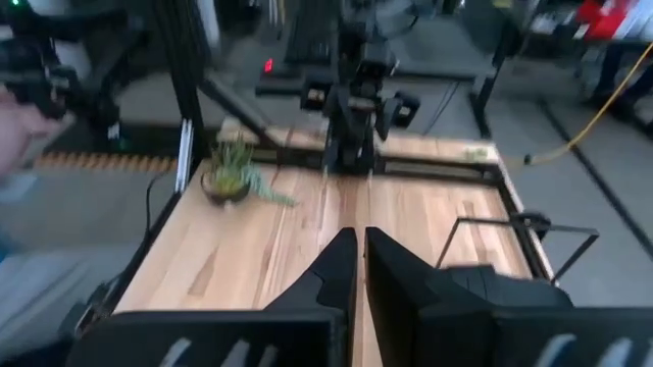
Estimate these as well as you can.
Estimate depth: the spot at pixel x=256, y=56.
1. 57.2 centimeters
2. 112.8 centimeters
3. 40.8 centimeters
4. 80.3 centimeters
2.
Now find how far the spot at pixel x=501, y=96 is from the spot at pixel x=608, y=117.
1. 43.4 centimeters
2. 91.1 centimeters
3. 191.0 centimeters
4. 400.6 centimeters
2.
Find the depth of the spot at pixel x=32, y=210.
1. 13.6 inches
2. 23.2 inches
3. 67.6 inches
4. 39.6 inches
3.
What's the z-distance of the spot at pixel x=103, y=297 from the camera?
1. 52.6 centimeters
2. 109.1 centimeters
1.
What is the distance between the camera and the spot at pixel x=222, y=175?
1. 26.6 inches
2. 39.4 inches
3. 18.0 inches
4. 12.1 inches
1.
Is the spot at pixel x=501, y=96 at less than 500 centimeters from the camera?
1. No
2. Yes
2.
